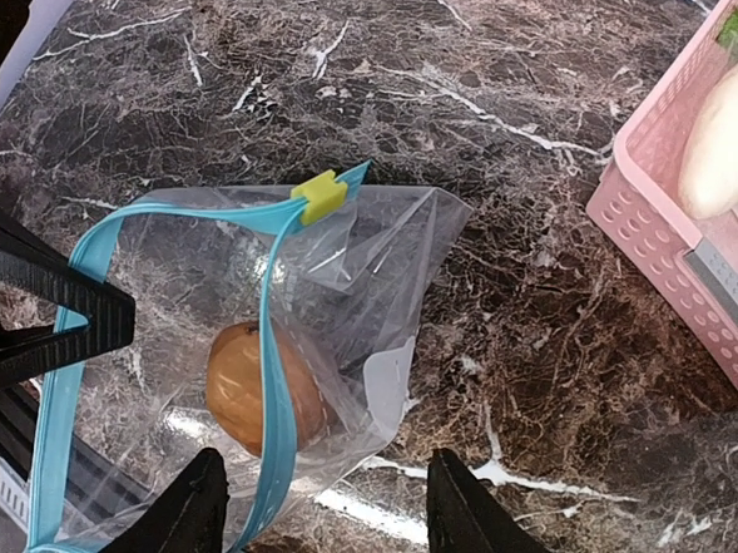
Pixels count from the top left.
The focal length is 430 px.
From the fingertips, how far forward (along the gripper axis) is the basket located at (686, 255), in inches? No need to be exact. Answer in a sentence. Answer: The axial distance from the jaws to the basket located at (686, 255) is 3 in.
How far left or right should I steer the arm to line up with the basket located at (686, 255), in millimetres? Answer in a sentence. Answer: The side-to-side move that centers the gripper on the basket located at (686, 255) is 170 mm right.
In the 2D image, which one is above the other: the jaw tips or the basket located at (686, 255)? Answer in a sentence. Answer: In the 2D image, the basket located at (686, 255) is above the jaw tips.
